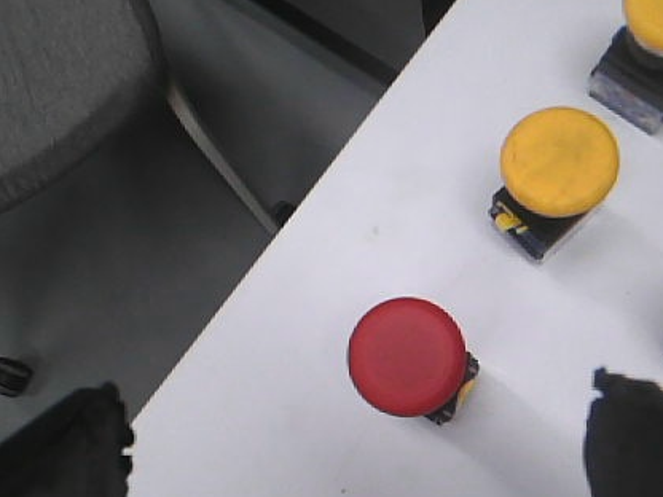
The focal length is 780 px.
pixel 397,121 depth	35.0 centimetres.
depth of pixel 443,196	33.7 centimetres.
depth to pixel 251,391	33.2 centimetres.
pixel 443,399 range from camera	24.6 centimetres.
